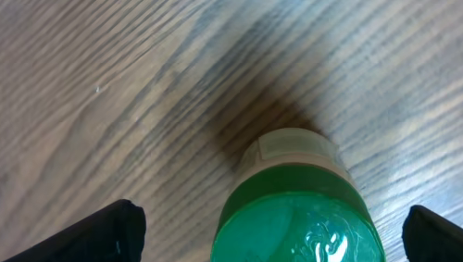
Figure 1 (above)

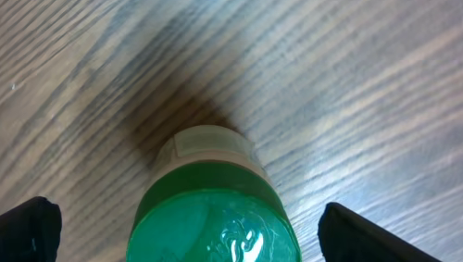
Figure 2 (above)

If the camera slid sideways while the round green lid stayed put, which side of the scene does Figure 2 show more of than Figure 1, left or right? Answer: right
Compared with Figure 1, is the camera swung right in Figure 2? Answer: yes
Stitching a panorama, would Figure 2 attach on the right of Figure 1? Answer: yes
